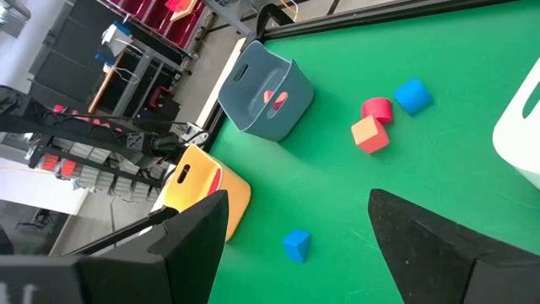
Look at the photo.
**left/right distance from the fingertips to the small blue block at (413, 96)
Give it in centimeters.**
For the small blue block at (413, 96): 15.2 centimeters to the right.

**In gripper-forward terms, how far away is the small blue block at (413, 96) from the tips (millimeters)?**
216 millimeters ahead.

